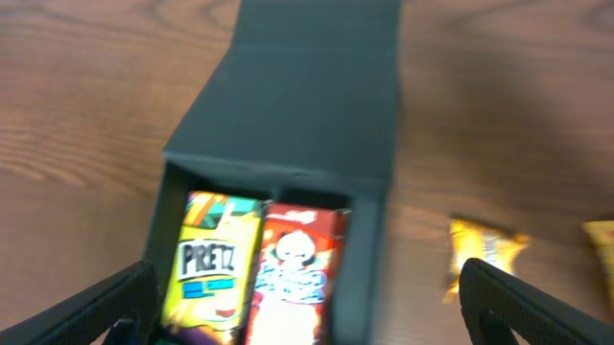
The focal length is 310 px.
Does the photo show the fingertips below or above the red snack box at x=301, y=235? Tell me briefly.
The fingertips appear below the red snack box at x=301, y=235 in the photo.

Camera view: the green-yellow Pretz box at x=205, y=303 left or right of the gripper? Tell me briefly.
Left, judging by the image.

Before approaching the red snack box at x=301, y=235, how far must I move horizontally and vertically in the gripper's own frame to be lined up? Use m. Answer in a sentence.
Go 0.003 m left and 0.092 m down.

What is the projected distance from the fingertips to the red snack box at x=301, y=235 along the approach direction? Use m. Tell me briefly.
Roughly 0.151 m ahead of the tips.

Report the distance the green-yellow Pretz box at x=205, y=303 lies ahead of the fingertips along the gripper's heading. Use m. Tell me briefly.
0.137 m ahead.

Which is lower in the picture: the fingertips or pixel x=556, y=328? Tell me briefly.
Pixel x=556, y=328 is lower in the picture.

